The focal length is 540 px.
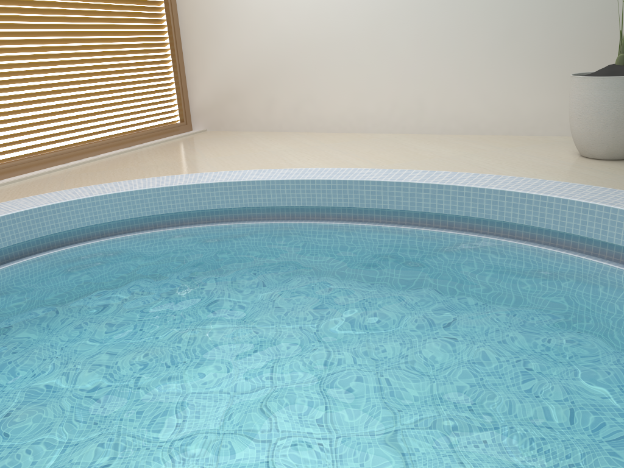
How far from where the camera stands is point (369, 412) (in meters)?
1.91

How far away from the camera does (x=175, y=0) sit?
667cm

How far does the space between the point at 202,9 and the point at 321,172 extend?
366cm

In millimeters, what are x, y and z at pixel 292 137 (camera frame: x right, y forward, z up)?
(-220, 6195, 1107)

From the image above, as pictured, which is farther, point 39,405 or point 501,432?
point 39,405

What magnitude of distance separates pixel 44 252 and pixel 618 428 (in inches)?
136

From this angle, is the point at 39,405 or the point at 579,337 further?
the point at 579,337

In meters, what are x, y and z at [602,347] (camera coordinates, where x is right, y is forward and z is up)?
(1.20, 2.23, -0.47)

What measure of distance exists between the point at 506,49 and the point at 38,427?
5.08m

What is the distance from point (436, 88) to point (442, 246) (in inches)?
112

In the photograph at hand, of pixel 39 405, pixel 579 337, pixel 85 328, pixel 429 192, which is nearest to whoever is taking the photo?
pixel 39 405

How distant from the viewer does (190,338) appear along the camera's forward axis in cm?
248

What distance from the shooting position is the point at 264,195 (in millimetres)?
3975

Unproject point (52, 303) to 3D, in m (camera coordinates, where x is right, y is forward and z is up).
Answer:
(-1.40, 2.92, -0.38)

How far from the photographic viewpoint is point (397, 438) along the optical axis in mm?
1781

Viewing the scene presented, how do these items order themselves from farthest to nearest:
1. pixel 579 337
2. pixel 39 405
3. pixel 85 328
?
pixel 85 328 > pixel 579 337 > pixel 39 405

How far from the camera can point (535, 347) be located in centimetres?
225

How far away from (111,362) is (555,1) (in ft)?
16.1

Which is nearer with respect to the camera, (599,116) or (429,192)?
(429,192)

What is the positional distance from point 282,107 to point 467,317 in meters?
4.56

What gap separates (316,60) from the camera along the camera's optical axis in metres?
6.15

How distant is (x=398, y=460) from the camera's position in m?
1.69

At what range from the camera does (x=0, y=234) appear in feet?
11.2
